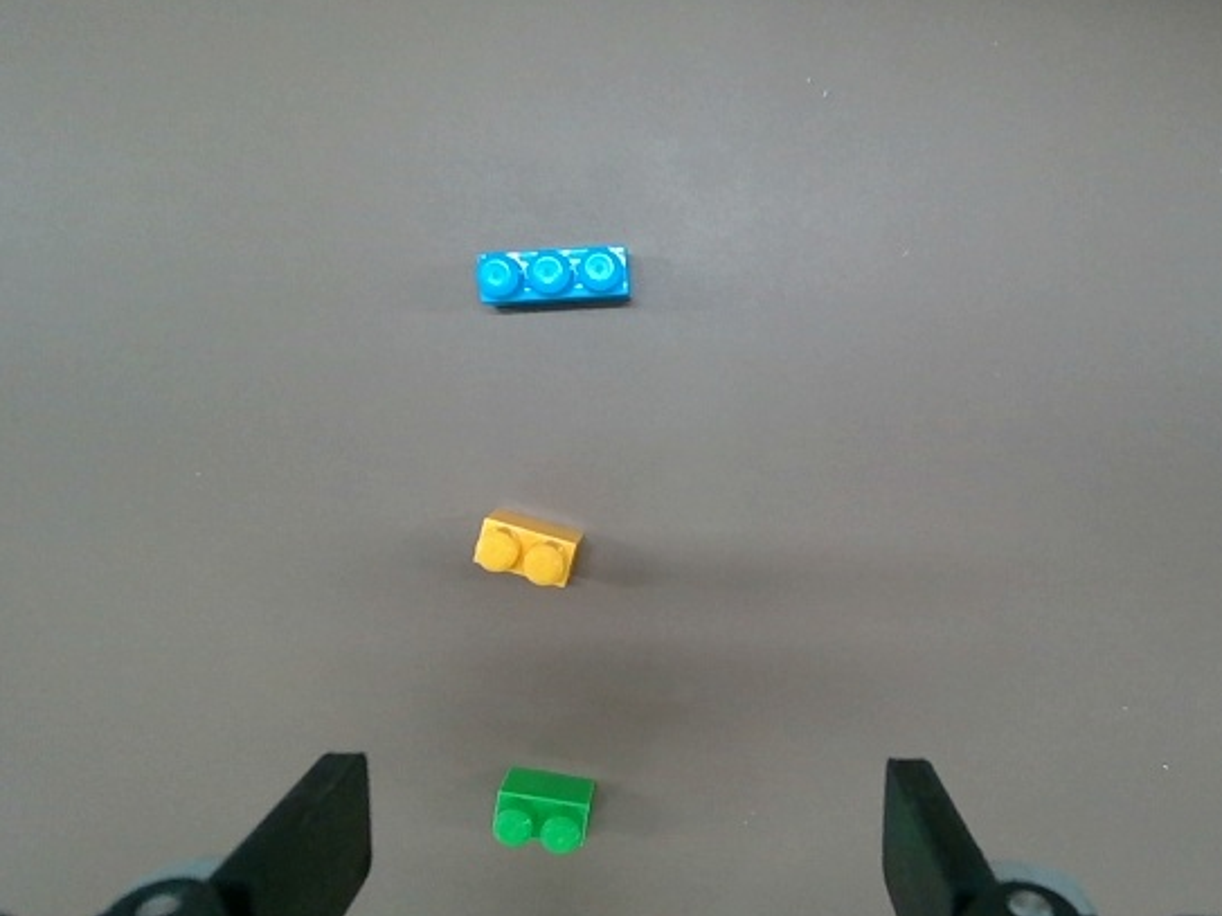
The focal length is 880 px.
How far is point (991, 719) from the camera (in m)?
0.624
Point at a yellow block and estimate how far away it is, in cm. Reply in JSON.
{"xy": [529, 550], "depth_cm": 56.1}
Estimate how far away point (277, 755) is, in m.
0.621
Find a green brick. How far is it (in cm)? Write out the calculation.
Location: (543, 809)
Edges: (497, 804), (590, 818)
Span in the image = √((590 - 497)² + (818 - 804)²) = 94 px
True span ≈ 6.4 cm
Distance = focal length × true span / span in the image = 880 × 6.4 / 94 = 59.9 cm
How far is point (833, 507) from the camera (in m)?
0.607
